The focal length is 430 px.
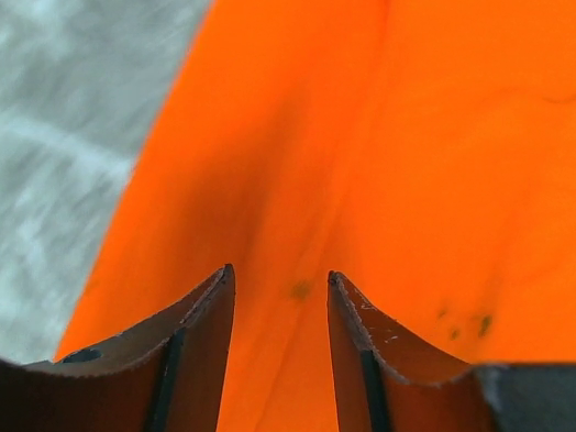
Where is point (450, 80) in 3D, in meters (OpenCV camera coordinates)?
(0.097, -0.081, 0.257)

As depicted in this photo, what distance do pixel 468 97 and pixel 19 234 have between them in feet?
0.846

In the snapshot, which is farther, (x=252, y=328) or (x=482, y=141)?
(x=482, y=141)

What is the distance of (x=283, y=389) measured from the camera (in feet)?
0.733

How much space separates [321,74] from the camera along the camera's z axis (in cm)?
24.1

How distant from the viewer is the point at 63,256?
21.2 centimetres

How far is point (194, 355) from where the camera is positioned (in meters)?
0.091

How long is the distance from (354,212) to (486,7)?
157 millimetres

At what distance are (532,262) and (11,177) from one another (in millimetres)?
294

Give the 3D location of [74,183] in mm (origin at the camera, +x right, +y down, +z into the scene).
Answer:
(-106, -16, 216)

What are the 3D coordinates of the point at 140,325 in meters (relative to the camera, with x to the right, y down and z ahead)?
(-0.032, 0.024, 0.093)

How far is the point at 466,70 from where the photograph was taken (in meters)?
0.260

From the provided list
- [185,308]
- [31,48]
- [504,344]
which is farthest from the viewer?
[504,344]

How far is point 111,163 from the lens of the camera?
22.0cm

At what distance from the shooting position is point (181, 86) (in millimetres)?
227

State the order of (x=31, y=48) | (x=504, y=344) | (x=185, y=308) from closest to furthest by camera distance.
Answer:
(x=185, y=308), (x=31, y=48), (x=504, y=344)

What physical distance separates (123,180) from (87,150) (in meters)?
0.023

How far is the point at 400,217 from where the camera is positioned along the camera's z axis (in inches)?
9.61

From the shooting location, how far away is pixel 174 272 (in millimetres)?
218

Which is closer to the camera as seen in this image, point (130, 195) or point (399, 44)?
point (130, 195)

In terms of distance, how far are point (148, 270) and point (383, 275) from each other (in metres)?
0.125

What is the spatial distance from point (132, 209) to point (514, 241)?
0.728 feet
